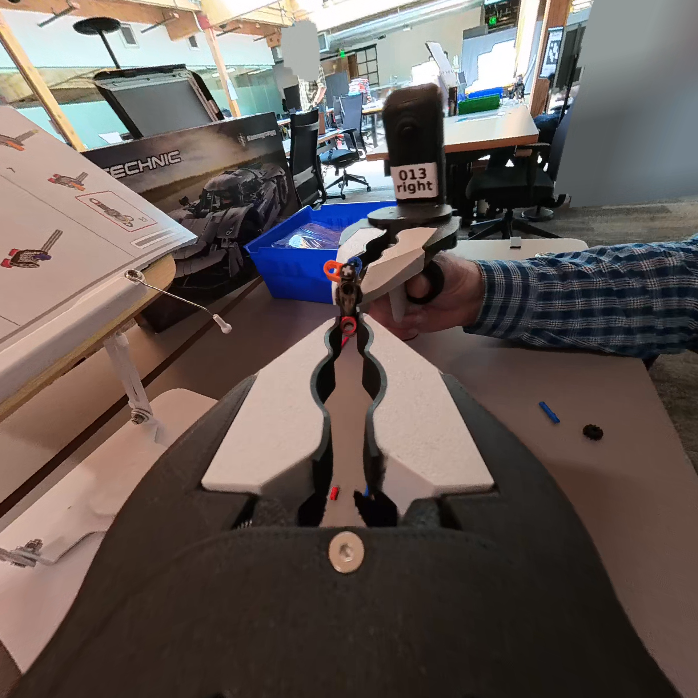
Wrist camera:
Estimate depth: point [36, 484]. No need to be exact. The camera is 31 cm from point [36, 484].
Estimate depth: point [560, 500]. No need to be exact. The camera is 6 cm from point [560, 500].
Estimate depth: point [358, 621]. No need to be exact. The camera is 4 cm from point [358, 621].
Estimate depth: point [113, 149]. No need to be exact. The camera is 40 cm from point [113, 149].
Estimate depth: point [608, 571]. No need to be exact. The camera is 19 cm from point [608, 571].
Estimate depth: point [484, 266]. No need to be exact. The camera is 30 cm from point [484, 266].
